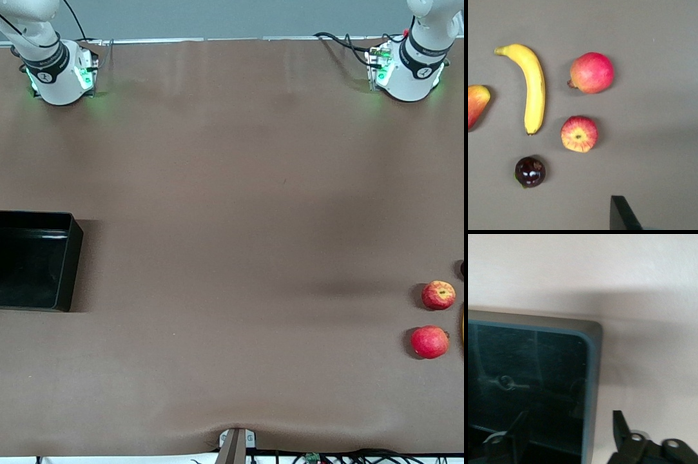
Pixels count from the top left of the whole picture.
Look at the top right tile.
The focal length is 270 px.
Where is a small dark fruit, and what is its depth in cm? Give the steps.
Pixel: (530, 172)
Edge pixels: (520, 159), (540, 183)
Size in pixels = sqrt((540 - 520)**2 + (183 - 159)**2) = 31 px
Physical size ~ 6.0 cm
Distance from the camera = focal length * physical size / size in pixels = 270 * 6.0 / 31 = 52.3 cm
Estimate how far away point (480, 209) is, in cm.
58.7
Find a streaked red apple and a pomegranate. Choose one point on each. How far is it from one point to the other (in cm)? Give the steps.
Streaked red apple: at (579, 134), depth ~ 48.5 cm
Pomegranate: at (592, 72), depth ~ 46.7 cm
Gap in the image plane ~ 11.1 cm
Depth gap = 48.5 - 46.7 = 1.8 cm
Total distance = sqrt(gap in the image plane**2 + depth gap**2) = sqrt(11.1**2 + 1.8**2) = 11.2 cm
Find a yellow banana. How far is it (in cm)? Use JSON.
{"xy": [532, 88], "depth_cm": 51.9}
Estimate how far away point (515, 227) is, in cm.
57.7
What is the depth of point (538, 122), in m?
0.531
